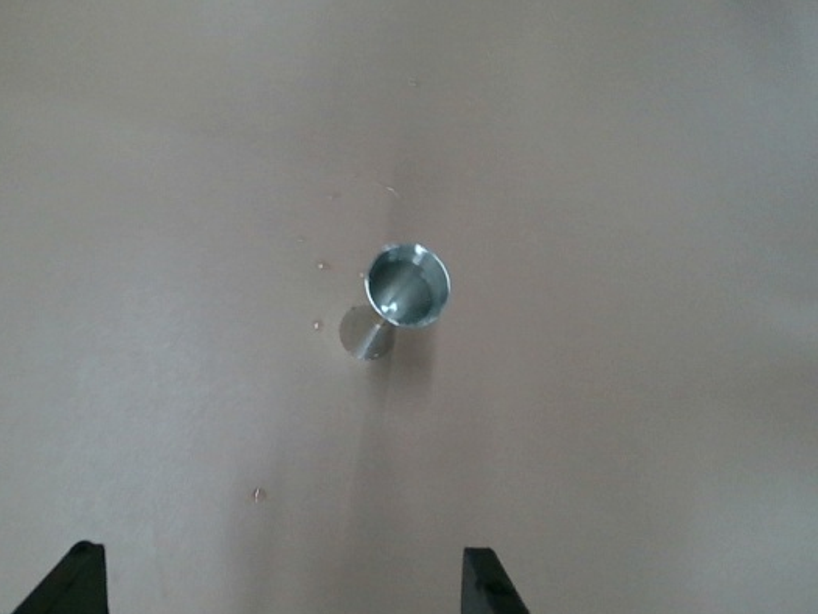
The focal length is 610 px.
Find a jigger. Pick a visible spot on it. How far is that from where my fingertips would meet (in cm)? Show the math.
Where the fingertips would meet: at (286, 557), depth: about 16.4 cm
Jigger: at (393, 292), depth: about 37.8 cm
Forward = object depth - fingertip depth = 37.8 - 16.4 = 21.4 cm
Right of the fingertips: about 5.3 cm
Down from the fingertips: about -8.5 cm
Total distance = sqrt(forward^2 + right^2 + down^2) = sqrt(21.4^2 + 5.3^2 + (-8.5)^2) = 23.6 cm
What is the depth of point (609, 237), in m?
0.50
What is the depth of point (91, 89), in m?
0.46
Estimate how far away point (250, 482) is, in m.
0.41
